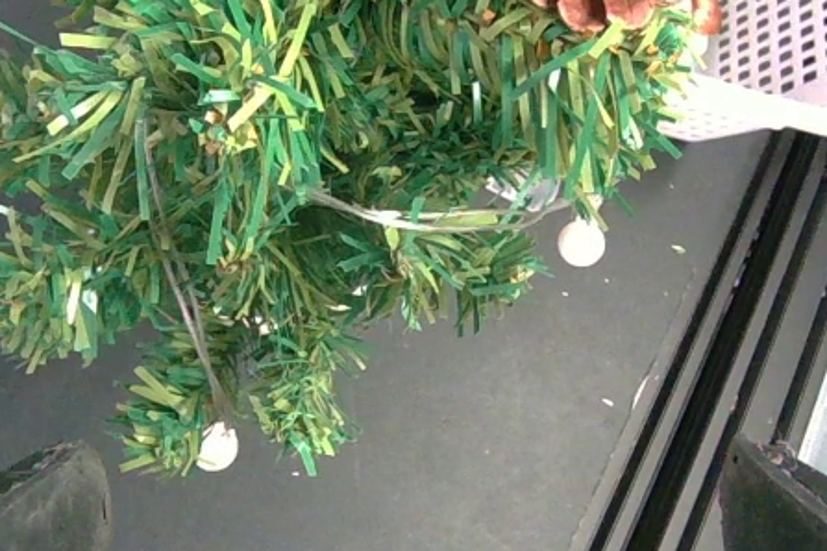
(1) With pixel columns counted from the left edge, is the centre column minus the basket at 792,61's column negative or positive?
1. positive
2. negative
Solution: 2
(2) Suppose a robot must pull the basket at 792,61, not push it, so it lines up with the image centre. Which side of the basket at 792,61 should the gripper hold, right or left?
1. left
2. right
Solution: 1
